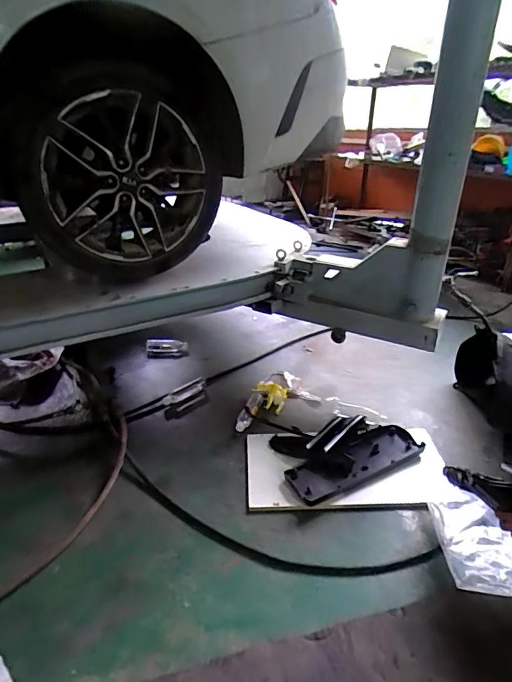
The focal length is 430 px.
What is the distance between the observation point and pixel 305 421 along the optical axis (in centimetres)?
171.1

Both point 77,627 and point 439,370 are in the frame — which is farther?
point 439,370

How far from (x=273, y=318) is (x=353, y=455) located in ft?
4.013

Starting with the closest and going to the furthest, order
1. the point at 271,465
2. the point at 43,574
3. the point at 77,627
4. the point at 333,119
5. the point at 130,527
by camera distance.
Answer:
the point at 77,627 < the point at 43,574 < the point at 130,527 < the point at 271,465 < the point at 333,119

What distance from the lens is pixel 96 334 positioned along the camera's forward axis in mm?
1444

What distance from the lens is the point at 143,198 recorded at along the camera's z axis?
4.808 feet

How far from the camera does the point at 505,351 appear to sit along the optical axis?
56.71 inches

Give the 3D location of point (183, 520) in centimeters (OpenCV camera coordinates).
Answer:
(-21.4, 53.4, 126.1)

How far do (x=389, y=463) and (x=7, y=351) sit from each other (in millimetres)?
1279

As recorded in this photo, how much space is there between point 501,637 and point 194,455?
101.1 cm

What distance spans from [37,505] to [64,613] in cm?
43.0

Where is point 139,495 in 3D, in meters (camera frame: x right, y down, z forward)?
(-0.373, 0.494, 1.360)

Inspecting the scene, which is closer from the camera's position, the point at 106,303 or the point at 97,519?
the point at 97,519

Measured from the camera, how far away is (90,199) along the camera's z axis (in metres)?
1.422

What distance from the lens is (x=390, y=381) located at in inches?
73.69

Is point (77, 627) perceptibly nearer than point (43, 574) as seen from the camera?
Yes

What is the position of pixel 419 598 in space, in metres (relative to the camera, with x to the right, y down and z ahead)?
(0.402, 0.633, 1.044)

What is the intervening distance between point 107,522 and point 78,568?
0.514 feet

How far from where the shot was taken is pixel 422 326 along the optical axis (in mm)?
1545

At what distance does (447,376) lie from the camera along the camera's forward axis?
190.0 cm

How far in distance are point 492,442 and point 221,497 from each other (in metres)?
0.967

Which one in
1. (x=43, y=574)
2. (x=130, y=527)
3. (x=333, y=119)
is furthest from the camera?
(x=333, y=119)

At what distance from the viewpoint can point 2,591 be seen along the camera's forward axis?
1074 millimetres
